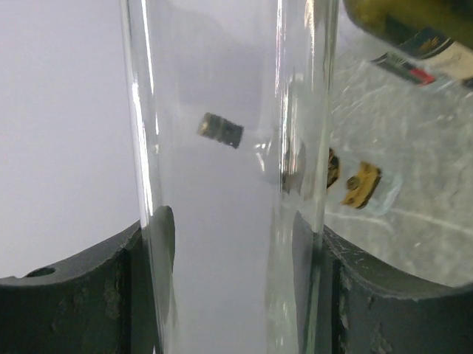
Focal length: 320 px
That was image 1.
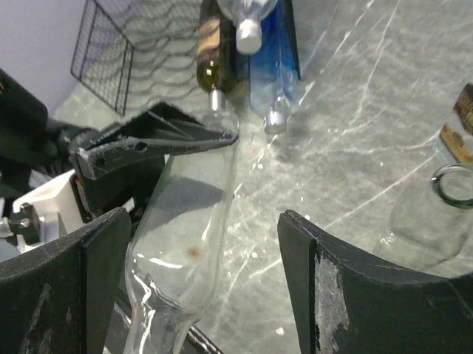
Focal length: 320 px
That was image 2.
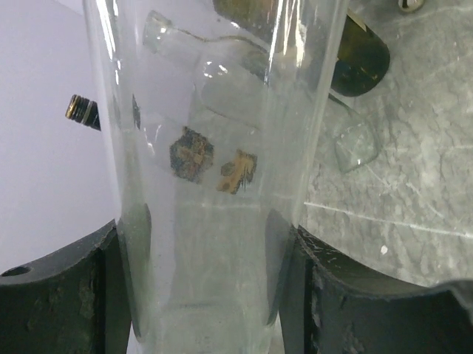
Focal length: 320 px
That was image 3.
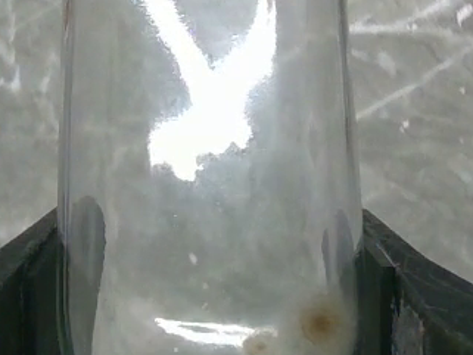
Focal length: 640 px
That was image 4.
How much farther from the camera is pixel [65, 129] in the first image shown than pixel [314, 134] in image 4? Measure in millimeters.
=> 508 millimeters
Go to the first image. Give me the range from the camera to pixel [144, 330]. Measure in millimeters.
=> about 99 millimeters
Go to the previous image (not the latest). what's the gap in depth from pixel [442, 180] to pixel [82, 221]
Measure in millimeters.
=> about 317 millimeters
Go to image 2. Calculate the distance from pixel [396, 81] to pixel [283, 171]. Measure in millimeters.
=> about 226 millimeters
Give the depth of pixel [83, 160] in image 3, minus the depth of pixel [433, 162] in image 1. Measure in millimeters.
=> 251 millimeters
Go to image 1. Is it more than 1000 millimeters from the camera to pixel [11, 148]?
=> no
